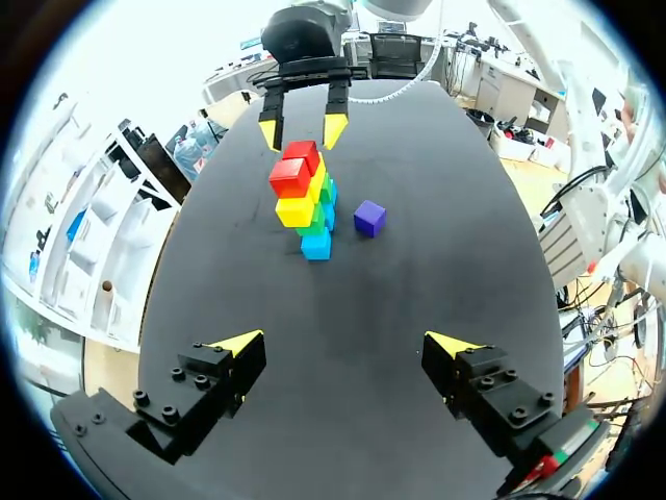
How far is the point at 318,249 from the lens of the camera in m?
0.259

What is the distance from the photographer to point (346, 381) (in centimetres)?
20.8

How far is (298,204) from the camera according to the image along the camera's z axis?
0.689ft

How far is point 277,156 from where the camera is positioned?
15.96 inches

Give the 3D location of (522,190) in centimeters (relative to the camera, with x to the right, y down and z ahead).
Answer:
(137.7, -49.3, 120.4)

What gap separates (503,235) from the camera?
26.1cm

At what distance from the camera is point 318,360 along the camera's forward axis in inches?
8.75

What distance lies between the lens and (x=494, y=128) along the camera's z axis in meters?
1.272

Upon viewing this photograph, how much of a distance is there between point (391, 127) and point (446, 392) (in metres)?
0.480

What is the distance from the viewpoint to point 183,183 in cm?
158.8

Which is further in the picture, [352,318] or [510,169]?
[510,169]

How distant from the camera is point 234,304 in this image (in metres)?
0.266

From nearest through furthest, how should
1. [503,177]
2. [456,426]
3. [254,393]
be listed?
[456,426] < [254,393] < [503,177]

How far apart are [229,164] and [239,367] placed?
1.601 feet

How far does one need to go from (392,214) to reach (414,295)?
0.394 feet

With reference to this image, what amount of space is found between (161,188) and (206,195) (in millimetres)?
1371

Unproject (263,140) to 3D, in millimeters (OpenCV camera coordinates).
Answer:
(-191, -276, 453)

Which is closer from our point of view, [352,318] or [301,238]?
[352,318]

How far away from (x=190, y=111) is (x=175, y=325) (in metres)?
2.773

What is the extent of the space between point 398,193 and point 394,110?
29.7 centimetres

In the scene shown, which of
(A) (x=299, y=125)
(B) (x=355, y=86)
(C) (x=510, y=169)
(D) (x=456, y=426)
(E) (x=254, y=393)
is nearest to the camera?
(D) (x=456, y=426)

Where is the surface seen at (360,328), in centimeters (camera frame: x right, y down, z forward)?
(2.0, 8.3, 23.5)

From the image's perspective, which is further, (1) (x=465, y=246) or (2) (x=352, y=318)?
(1) (x=465, y=246)
